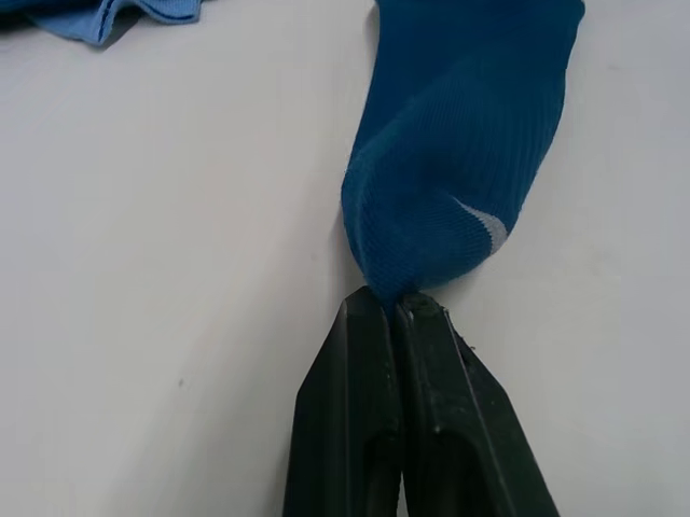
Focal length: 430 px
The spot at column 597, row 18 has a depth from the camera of 187 millimetres.
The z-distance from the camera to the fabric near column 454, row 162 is 119 millimetres.
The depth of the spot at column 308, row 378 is 68 millimetres.
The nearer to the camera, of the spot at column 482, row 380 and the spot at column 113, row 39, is the spot at column 482, row 380.
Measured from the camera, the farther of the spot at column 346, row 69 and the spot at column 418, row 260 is the spot at column 346, row 69.
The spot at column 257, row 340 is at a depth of 118 millimetres.
